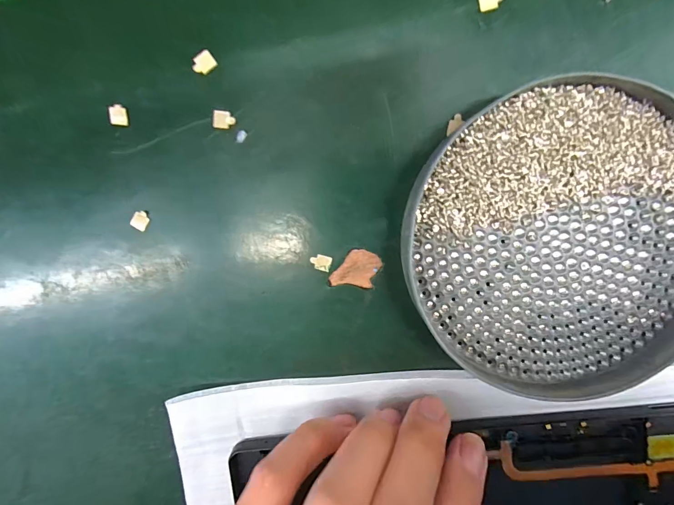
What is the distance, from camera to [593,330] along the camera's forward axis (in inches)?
5.48

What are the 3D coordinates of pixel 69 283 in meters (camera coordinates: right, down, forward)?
(-0.111, 0.013, 0.146)

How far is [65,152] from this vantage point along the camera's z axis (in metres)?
0.14

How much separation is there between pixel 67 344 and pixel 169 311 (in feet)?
0.16

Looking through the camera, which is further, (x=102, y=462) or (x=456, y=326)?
(x=102, y=462)

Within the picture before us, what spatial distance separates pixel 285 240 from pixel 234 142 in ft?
0.14

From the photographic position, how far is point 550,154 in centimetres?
12.6

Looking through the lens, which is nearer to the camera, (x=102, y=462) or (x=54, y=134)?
(x=54, y=134)

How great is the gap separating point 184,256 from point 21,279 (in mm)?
68

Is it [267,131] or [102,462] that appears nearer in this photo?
[267,131]

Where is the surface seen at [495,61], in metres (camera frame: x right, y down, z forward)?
(0.060, -0.073, 0.133)

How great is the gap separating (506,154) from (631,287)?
0.07 meters

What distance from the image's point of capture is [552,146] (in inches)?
4.93

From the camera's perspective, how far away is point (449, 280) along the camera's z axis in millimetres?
136

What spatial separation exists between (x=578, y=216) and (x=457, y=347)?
67 mm

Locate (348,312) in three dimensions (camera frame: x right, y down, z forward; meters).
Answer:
(0.005, 0.025, 0.147)

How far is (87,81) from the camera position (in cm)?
13.5

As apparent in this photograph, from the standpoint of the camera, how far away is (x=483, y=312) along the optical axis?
138mm

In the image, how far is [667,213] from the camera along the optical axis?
13.2cm

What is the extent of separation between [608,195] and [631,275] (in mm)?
33

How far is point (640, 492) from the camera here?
15.3 cm
